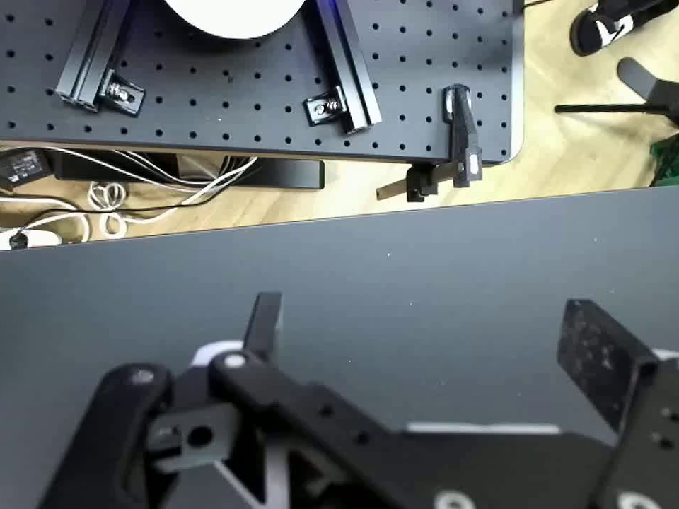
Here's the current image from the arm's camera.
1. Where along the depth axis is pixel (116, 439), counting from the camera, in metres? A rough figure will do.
I'd estimate 0.09 metres.
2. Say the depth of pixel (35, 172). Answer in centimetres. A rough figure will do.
Approximately 102 centimetres.
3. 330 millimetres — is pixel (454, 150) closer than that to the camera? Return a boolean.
False
